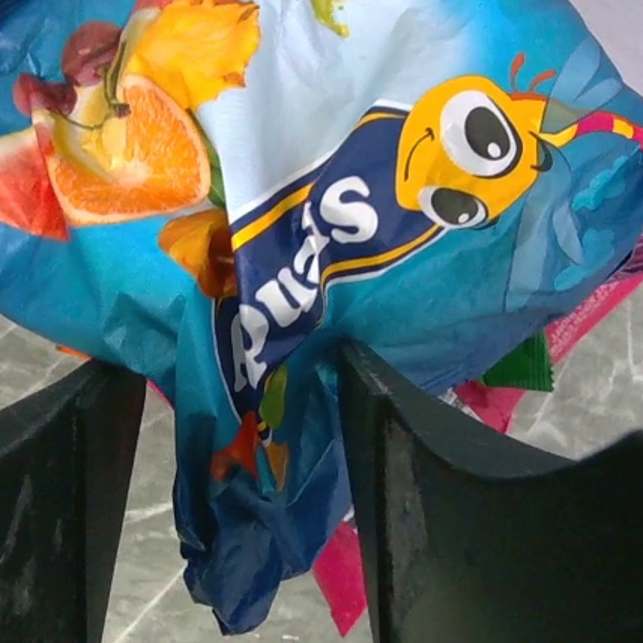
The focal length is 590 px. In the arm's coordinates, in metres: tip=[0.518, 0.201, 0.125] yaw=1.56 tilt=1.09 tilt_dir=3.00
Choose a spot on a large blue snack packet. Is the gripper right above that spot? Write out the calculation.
Large blue snack packet: pixel (212, 152)
Where the gripper would land: (253, 346)
Gap right in the image ≈ -0.016 m
Gap up in the image ≈ 0.038 m
Image right, in the arm's axes = (cos(yaw), sin(yaw)) = (cos(1.56), sin(1.56)) = (0.011, 1.000)
Image up, in the arm's axes = (-sin(yaw), cos(yaw)) = (-1.000, 0.011)
Move = gap right · image right + gap up · image up = -0.016 · (0.011, 1.000) + 0.038 · (-1.000, 0.011) = (-0.038, -0.016) m
Target = tip + move = (0.518, 0.201) + (-0.038, -0.016) = (0.480, 0.185) m
Distance to move = √((-0.038)² + (-0.016)²) = 0.041 m
Lined up (within 0.02 m)? 0.041 ≥ 0.02, so no
